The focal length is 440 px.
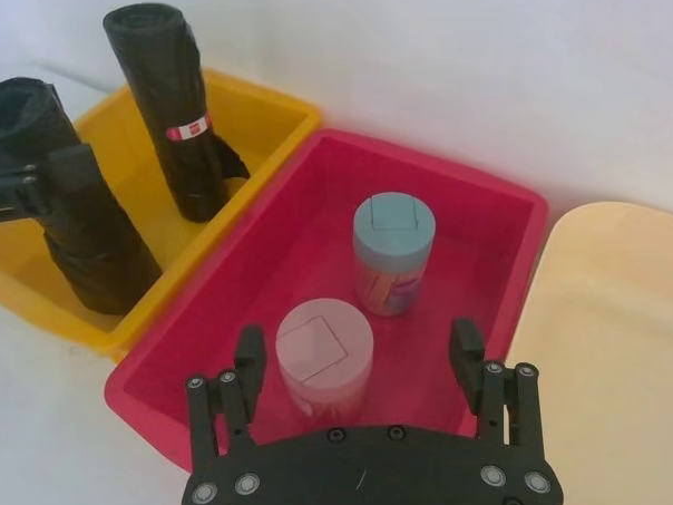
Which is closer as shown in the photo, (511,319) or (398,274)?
(511,319)

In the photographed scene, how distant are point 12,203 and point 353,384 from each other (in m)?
0.181

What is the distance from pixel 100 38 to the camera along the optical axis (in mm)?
445

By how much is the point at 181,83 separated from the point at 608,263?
0.317 metres

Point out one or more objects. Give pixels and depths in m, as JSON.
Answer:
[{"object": "red bin", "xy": [471, 209], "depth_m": 0.319}]

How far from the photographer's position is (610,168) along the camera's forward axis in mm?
284

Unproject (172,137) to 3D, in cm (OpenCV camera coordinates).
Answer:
(-11.5, -8.0, 30.5)

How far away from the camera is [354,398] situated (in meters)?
0.229

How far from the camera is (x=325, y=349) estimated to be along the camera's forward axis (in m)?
0.216

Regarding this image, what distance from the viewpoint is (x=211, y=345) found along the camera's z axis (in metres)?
0.290

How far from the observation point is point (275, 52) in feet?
1.154

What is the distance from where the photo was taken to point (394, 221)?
0.264 metres

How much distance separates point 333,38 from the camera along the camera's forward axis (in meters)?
0.318

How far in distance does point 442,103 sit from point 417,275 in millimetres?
129

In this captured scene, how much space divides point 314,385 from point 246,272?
118 millimetres

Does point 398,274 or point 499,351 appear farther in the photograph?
point 398,274

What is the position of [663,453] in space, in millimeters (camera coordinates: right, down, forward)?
(201, 123, 265)
